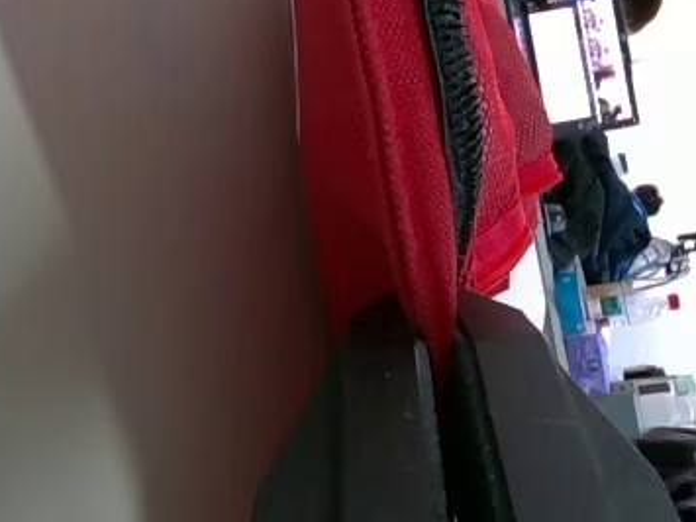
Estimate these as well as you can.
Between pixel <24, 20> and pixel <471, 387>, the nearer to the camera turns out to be pixel <471, 387>.
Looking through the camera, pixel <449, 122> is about 8.1 cm away.
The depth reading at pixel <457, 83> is 8.2 cm.
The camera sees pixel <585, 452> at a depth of 6.5 cm.
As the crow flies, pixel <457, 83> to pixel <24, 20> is 5.2 cm.
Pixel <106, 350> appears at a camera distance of 8.9 cm.
